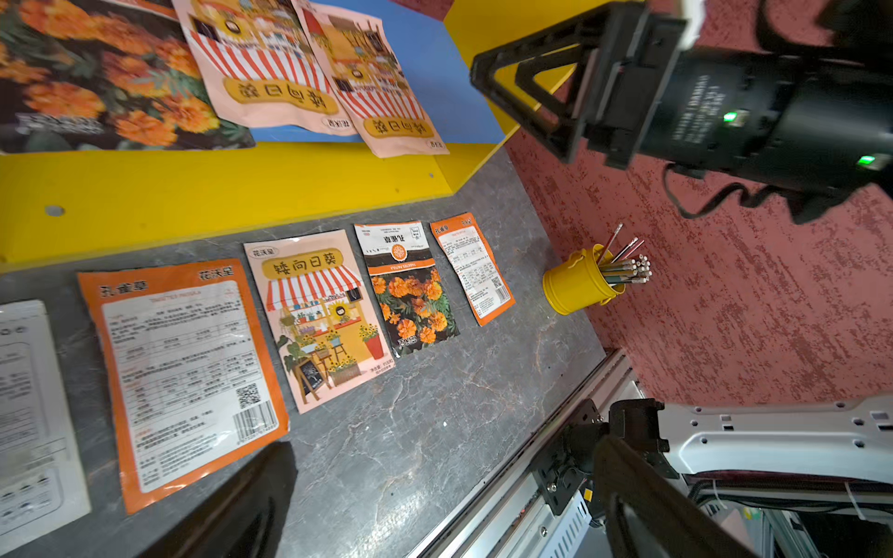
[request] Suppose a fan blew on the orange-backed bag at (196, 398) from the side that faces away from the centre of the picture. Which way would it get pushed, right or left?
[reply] right
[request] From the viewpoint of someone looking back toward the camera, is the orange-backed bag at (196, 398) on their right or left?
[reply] right
